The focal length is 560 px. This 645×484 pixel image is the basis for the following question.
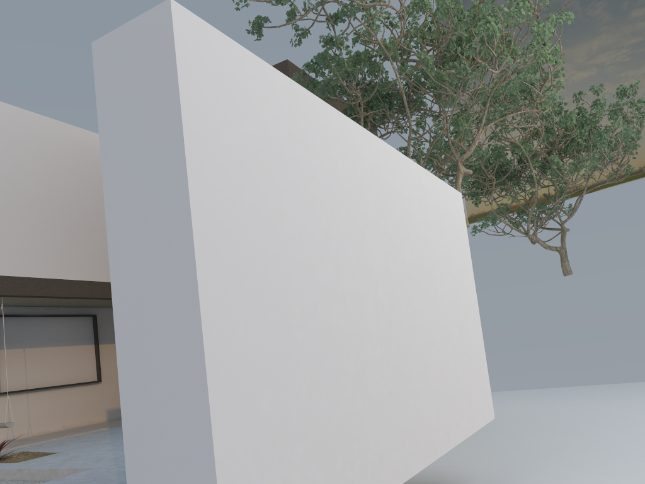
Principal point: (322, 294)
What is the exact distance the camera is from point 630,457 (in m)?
6.01

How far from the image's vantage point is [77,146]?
11.0 m

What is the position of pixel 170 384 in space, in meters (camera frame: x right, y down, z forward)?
(-0.60, 0.35, 2.19)

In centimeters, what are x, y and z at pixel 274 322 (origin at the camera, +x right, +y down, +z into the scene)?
(-22, 13, 253)

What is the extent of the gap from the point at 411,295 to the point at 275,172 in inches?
69.0

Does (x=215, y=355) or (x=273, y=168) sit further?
(x=273, y=168)

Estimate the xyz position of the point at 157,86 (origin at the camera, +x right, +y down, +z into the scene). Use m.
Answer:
(-0.67, -0.85, 2.27)

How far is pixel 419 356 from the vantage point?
4.06 metres

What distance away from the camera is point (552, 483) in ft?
17.6

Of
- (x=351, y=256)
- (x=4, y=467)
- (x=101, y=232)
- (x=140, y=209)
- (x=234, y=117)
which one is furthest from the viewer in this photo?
(x=101, y=232)

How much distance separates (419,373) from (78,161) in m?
9.39

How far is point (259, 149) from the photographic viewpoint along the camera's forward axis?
2.65 m

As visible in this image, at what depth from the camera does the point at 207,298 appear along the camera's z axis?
7.10ft

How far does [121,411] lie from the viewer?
2.32 metres

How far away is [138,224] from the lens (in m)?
2.30

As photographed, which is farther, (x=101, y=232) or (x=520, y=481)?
(x=101, y=232)

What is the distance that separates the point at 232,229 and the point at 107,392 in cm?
936

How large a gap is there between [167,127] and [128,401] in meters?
1.13

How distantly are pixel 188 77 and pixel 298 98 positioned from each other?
0.92 meters

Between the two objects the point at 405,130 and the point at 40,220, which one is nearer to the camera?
the point at 405,130

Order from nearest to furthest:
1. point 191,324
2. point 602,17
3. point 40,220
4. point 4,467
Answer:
point 191,324
point 4,467
point 40,220
point 602,17

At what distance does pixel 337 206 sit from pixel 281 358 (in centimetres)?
113

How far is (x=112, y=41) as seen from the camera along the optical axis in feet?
7.93
